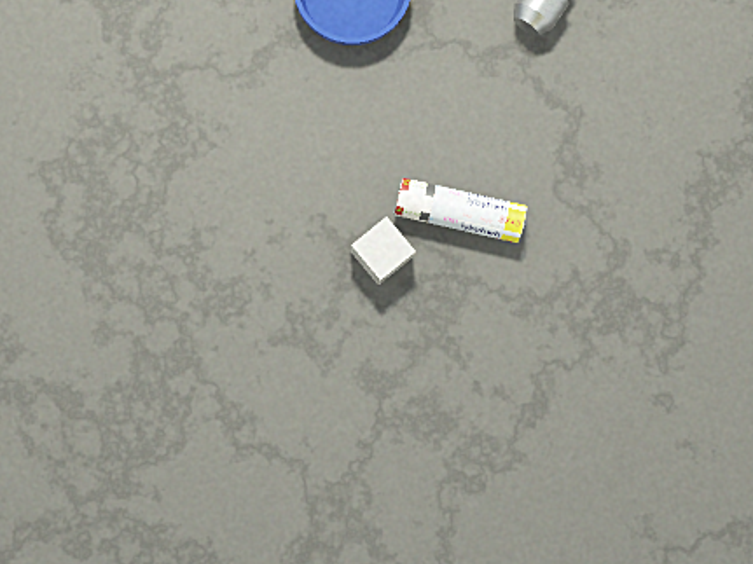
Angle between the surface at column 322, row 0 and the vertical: 90 deg
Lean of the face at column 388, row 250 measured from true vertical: 90 deg
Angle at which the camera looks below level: 83 deg
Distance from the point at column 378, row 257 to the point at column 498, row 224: 69 millimeters
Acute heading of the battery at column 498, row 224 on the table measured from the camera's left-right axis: 13 deg
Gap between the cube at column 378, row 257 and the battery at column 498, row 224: 6 millimeters
